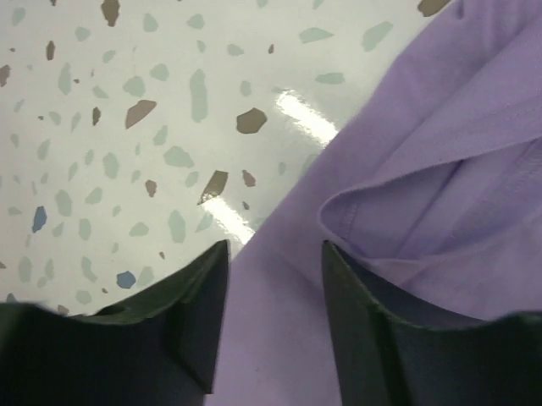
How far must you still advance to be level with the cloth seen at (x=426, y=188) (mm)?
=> 25mm
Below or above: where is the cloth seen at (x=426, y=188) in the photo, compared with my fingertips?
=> above
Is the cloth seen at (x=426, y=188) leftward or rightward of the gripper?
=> right
